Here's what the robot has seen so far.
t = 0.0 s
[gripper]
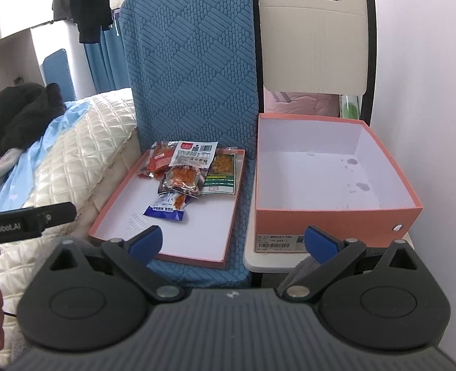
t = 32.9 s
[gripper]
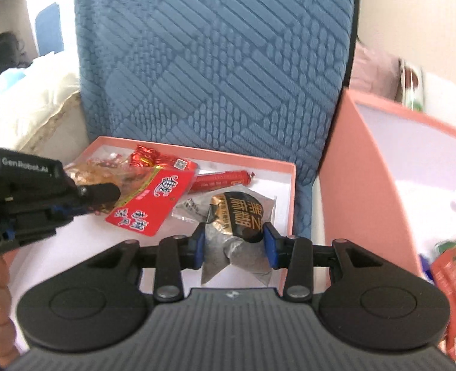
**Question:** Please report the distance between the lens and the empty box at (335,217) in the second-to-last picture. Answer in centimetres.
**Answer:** The distance from the camera to the empty box at (335,217) in the second-to-last picture is 29 centimeters.

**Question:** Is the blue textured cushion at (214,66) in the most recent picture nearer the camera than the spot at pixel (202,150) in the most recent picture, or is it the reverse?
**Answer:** From the camera's viewpoint, the closer of the blue textured cushion at (214,66) in the most recent picture and the spot at pixel (202,150) in the most recent picture is the blue textured cushion at (214,66) in the most recent picture.

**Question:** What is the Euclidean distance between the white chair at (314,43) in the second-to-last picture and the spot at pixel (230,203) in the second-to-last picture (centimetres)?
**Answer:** A straight line from the white chair at (314,43) in the second-to-last picture to the spot at pixel (230,203) in the second-to-last picture would be 45 centimeters long.

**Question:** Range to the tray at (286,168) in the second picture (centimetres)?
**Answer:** The distance between the camera and the tray at (286,168) in the second picture comes out to 27 centimeters.

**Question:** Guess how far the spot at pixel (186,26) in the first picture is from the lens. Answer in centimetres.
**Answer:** The spot at pixel (186,26) in the first picture is at a depth of 43 centimeters.

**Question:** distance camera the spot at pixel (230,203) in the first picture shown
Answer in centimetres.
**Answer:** The distance from the camera to the spot at pixel (230,203) in the first picture shown is 49 centimeters.

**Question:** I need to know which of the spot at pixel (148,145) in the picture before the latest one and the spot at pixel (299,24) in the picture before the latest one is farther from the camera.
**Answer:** Looking at the spot at pixel (148,145) in the picture before the latest one and the spot at pixel (299,24) in the picture before the latest one, the one further back is the spot at pixel (148,145) in the picture before the latest one.

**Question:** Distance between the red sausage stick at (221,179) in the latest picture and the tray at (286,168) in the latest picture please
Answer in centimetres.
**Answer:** From the red sausage stick at (221,179) in the latest picture to the tray at (286,168) in the latest picture it is 8 centimeters.

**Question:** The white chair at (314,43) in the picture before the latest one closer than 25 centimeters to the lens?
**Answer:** no

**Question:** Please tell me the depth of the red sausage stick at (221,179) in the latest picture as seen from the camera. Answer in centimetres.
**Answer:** From where the picture was taken, the red sausage stick at (221,179) in the latest picture is about 26 centimeters away.

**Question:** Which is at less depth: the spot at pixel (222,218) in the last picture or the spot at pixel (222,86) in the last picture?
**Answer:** Comparing how far the spot at pixel (222,218) in the last picture and the spot at pixel (222,86) in the last picture are from the camera, the nearer is the spot at pixel (222,218) in the last picture.

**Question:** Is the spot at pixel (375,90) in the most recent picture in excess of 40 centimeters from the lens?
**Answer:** yes

